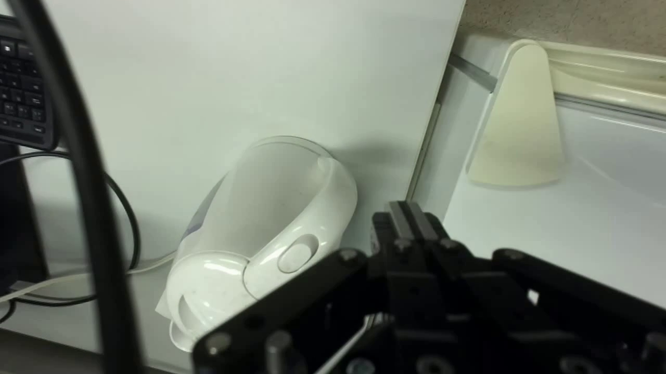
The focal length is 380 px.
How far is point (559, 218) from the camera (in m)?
0.32
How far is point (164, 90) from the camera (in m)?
0.47
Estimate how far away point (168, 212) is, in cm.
53.7
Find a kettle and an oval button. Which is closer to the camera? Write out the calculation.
Kettle: pixel (270, 191), depth ≈ 33.4 cm
Oval button: pixel (296, 256), depth ≈ 26.1 cm
Compare the depths: 26.1 < 33.4
Answer: oval button
